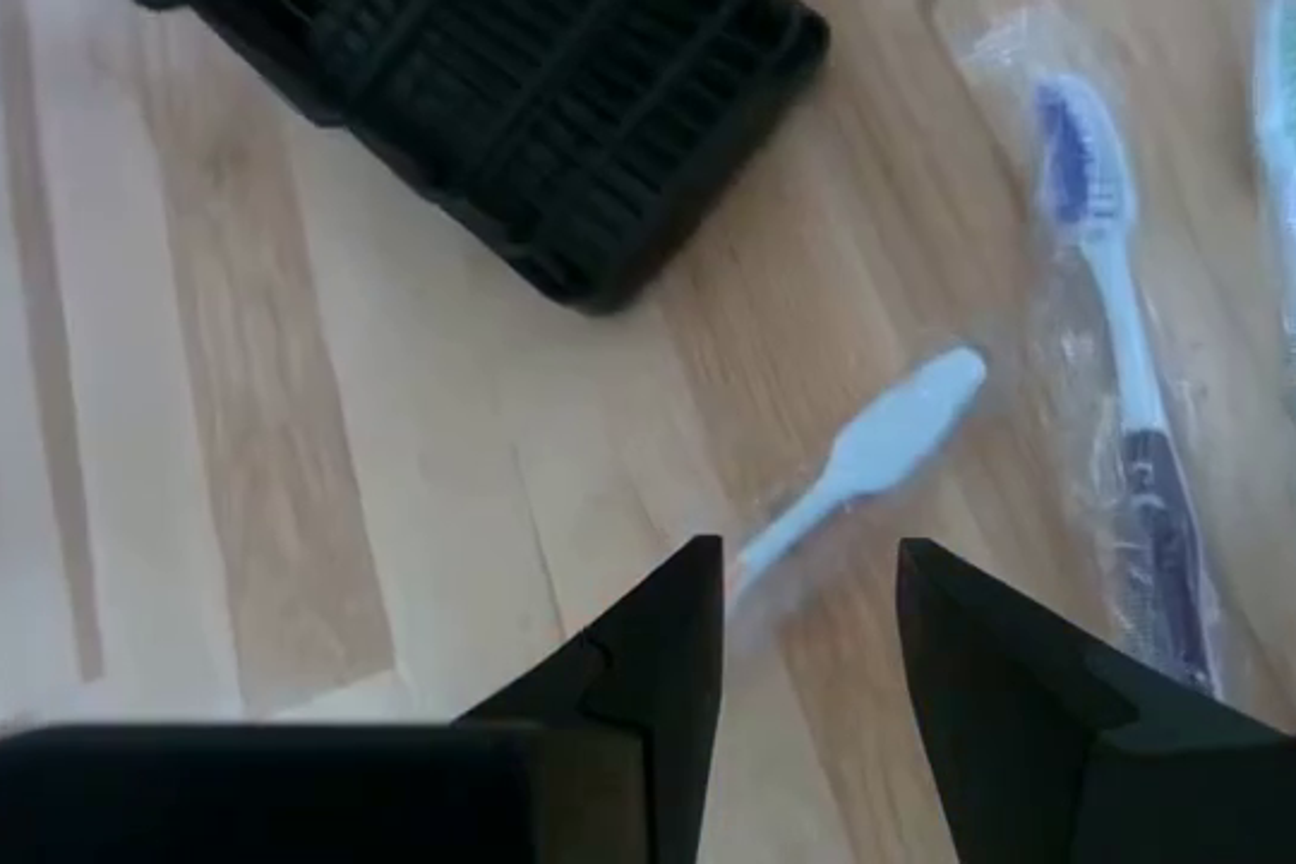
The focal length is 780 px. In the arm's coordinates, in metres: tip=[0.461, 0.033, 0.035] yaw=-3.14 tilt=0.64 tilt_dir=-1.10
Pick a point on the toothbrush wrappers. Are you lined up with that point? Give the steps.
Toothbrush wrappers: at (1122, 361)
Going straight down, the gripper lands at: (863, 573)
Error right in the image ~ 0.047 m
Error up in the image ~ 0.036 m
Image right, in the arm's axes = (cos(yaw), sin(yaw)) = (cos(-3.14), sin(-3.14)) = (-1.000, -0.002)
Image up, in the arm's axes = (-sin(yaw), cos(yaw)) = (0.002, -1.000)
Move = error right * image right + error up * image up = 0.047 * (-1.000, -0.002) + 0.036 * (0.002, -1.000) = (-0.047, -0.036) m
Target = tip + move = (0.461, 0.033) + (-0.047, -0.036) = (0.414, -0.003) m
Distance to move = sqrt((-0.047)**2 + (-0.036)**2) = 0.059 m
Lined up (within 0.02 m)? 0.059 >= 0.02, so no
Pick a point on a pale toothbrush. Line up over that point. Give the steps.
Pale toothbrush: at (862, 452)
Going straight down, the gripper lands at: (863, 573)
Error right in the image ~ 0.003 m
Error up in the image ~ 0.020 m
Image right, in the arm's axes = (cos(yaw), sin(yaw)) = (cos(-3.14), sin(-3.14)) = (-1.000, -0.002)
Image up, in the arm's axes = (-sin(yaw), cos(yaw)) = (0.002, -1.000)
Move = error right * image right + error up * image up = 0.003 * (-1.000, -0.002) + 0.020 * (0.002, -1.000) = (-0.003, -0.020) m
Target = tip + move = (0.461, 0.033) + (-0.003, -0.020) = (0.458, 0.013) m
Distance to move = sqrt((-0.003)**2 + (-0.020)**2) = 0.02022 m
Lined up already (within 0.02 m)? 0.02022 >= 0.02, so no
